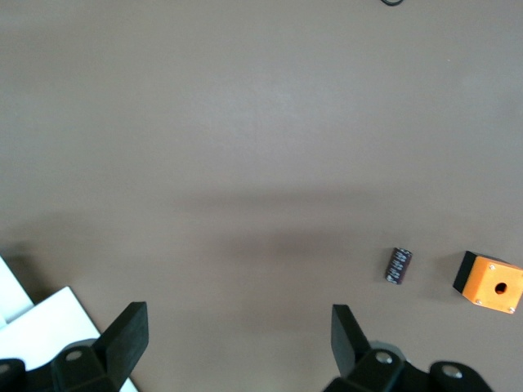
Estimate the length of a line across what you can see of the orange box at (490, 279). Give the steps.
True span ≈ 8.4 cm
Opposite edges: (482, 307), (496, 259)
Apparent span = √((496 − 482)² + (307 − 259)²) = 50 px
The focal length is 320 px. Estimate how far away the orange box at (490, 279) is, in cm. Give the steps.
Distance = focal length × true span ÷ apparent span = 320 × 8.4 ÷ 50 = 53.8 cm
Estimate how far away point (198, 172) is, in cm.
57.5
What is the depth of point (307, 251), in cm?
59.4
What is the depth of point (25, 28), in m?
0.542
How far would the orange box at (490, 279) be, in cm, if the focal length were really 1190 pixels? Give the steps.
Distance = focal length × true span ÷ apparent span = 1190 × 8.4 ÷ 50 = 199.9 cm
